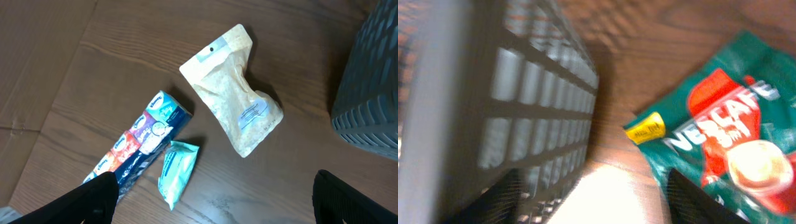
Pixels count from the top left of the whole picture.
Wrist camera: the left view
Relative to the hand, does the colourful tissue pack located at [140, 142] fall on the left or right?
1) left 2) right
1)

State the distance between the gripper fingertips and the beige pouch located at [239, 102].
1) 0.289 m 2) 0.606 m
1)

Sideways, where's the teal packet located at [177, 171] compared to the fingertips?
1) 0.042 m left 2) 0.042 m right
1)

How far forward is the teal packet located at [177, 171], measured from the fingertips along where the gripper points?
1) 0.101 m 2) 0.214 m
2)

